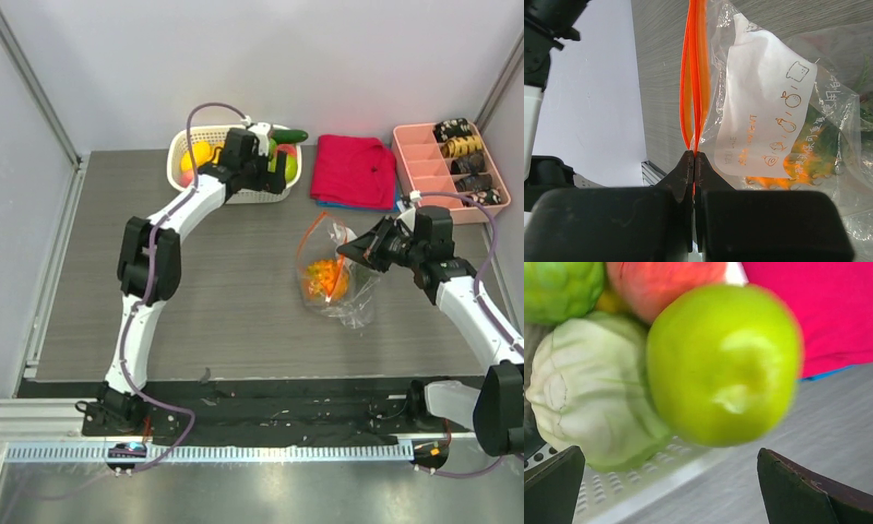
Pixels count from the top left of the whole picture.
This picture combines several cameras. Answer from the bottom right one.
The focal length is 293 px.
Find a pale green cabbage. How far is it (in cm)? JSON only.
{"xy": [593, 400], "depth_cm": 14.4}
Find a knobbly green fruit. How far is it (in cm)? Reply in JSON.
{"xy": [533, 273], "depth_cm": 13.0}
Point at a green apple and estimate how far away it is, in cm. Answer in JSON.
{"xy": [726, 363], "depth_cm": 11.0}
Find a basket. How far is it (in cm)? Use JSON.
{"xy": [627, 496], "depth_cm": 15.7}
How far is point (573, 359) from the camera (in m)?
0.143
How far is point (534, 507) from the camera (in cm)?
9.6
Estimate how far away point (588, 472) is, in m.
0.221
